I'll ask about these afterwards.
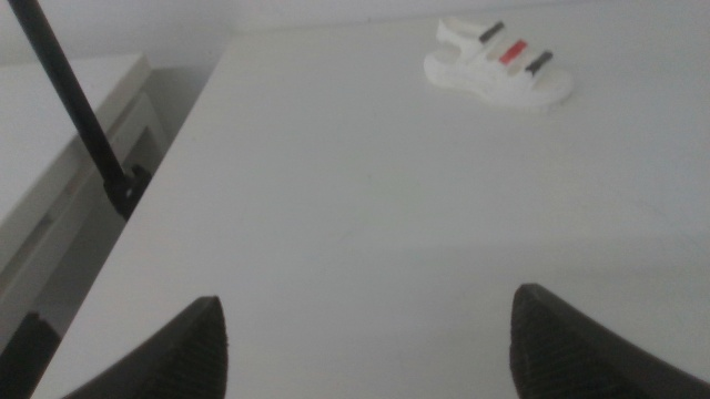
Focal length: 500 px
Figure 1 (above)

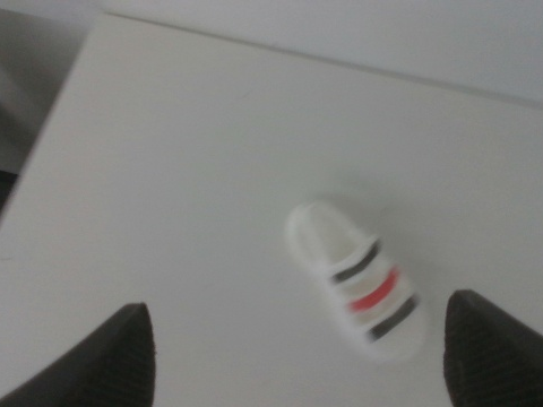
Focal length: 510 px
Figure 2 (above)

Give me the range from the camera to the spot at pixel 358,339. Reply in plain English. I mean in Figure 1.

Close to 25.7 centimeters.

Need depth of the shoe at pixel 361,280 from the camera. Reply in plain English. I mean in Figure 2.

Somewhere near 33.4 centimeters.

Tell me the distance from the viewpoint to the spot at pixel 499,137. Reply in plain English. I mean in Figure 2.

Somewhere near 41.1 centimeters.

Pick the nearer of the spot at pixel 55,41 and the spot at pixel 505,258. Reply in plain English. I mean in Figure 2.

The nearer one is the spot at pixel 505,258.

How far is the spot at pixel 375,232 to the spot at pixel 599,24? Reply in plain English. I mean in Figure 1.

It's about 36.1 centimeters.

